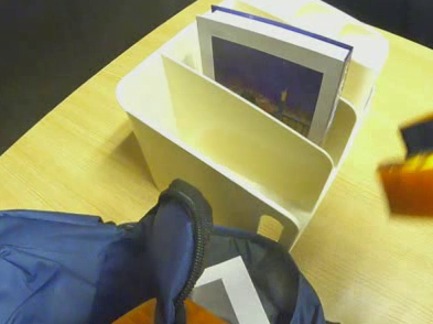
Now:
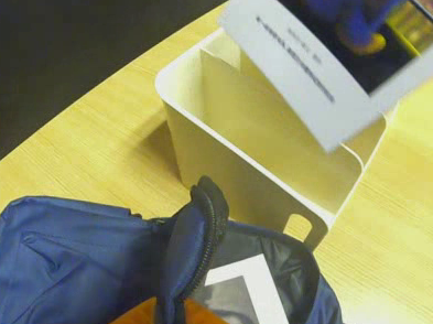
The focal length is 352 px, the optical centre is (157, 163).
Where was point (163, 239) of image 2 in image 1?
[138, 244]
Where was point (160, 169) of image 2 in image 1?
[134, 174]
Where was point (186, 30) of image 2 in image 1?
[155, 33]
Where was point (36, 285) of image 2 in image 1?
[16, 296]
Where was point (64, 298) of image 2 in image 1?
[42, 307]
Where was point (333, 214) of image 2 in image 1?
[307, 212]
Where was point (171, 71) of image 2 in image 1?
[132, 78]
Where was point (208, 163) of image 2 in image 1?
[178, 167]
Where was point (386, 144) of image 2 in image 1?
[360, 136]
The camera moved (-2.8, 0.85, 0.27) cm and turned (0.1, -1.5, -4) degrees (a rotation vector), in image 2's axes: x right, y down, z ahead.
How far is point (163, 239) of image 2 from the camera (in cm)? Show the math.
In image 1: (138, 244)
Lens distortion: too large to triangulate
Depth by eye ≈ 37.1 cm
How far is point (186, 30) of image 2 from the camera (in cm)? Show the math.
In image 1: (155, 33)
Lens distortion: too large to triangulate
Depth by eye ≈ 72.6 cm
